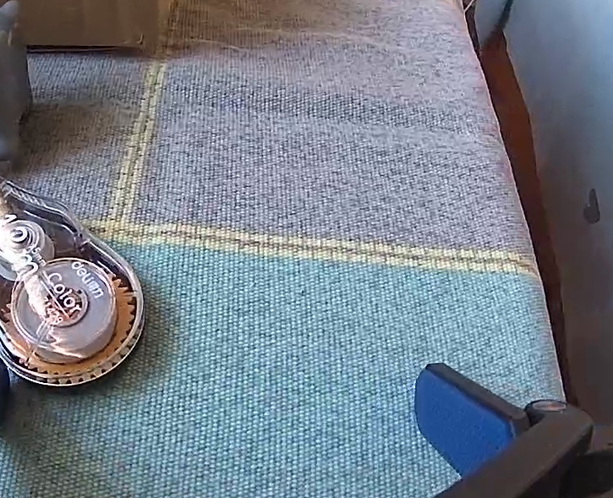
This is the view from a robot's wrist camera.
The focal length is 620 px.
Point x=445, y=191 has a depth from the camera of 20.6 cm.
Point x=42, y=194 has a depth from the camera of 18.2 cm.
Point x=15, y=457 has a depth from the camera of 13.4 cm.
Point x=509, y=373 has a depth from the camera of 16.9 cm.
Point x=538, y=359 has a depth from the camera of 17.2 cm.
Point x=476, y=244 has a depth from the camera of 19.4 cm.
